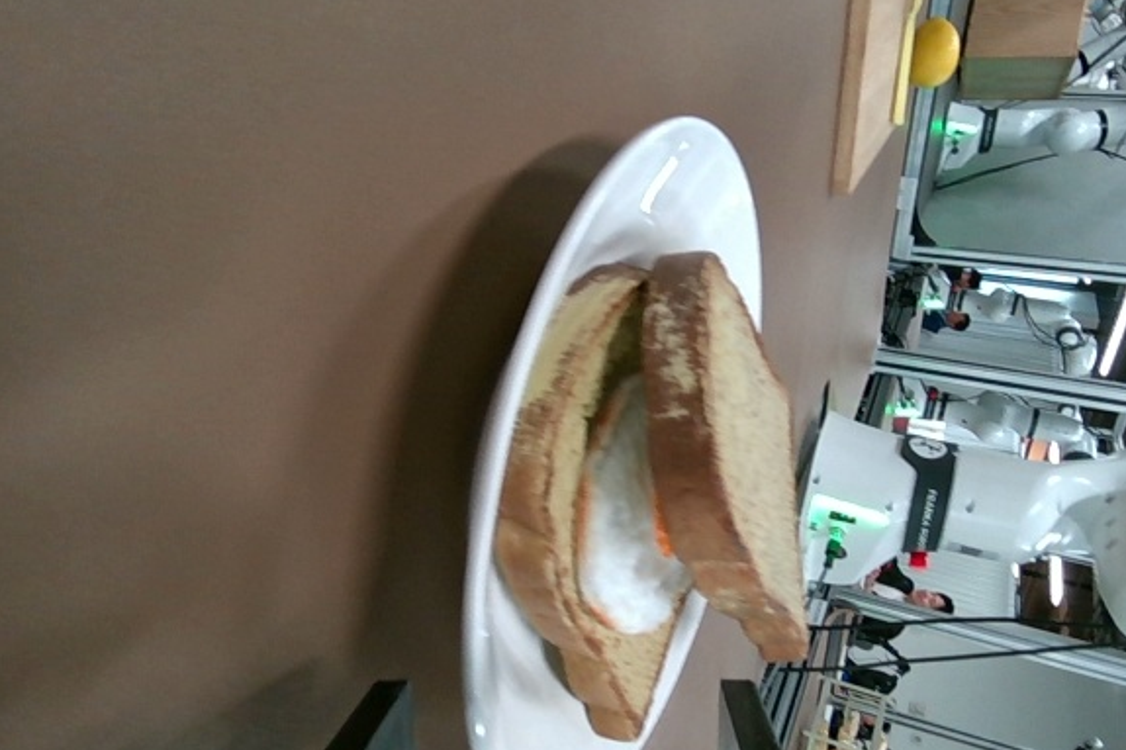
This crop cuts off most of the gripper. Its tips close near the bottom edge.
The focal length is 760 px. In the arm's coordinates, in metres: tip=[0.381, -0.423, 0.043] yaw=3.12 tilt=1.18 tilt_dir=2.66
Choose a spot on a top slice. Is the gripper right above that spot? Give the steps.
Top slice: pixel (721, 441)
Where the gripper would land: (375, 644)
Offset right in the image ~ 0.075 m
Offset up in the image ~ 0.031 m
Image right, in the arm's axes = (cos(yaw), sin(yaw)) = (cos(3.12), sin(3.12)) = (-1.000, 0.022)
Image up, in the arm's axes = (-sin(yaw), cos(yaw)) = (-0.022, -1.000)
Move = offset right * image right + offset up * image up = 0.075 * (-1.000, 0.022) + 0.031 * (-0.022, -1.000) = (-0.076, -0.029) m
Goal = tip + move = (0.381, -0.423) + (-0.076, -0.029) = (0.305, -0.452) m
Length of the move = sqrt((-0.076)**2 + (-0.029)**2) = 0.081 m
Lined up (within 0.02 m)? 0.081 >= 0.02, so no
